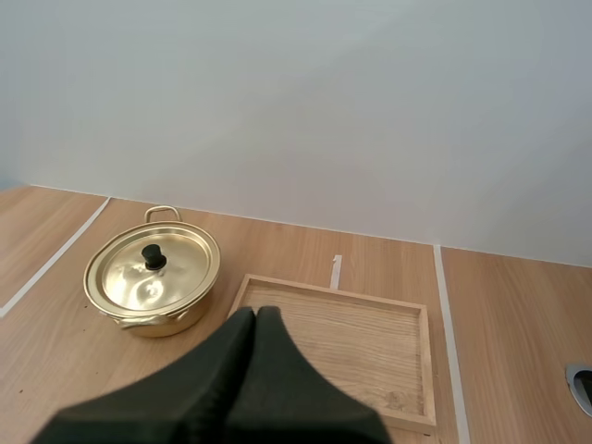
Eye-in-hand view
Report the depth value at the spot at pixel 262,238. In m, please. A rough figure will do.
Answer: 0.62 metres.
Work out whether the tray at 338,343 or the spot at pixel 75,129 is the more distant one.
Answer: The spot at pixel 75,129.
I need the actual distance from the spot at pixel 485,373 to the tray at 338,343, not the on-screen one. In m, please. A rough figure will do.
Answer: 0.19 metres.
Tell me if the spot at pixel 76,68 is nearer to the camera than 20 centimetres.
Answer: No.
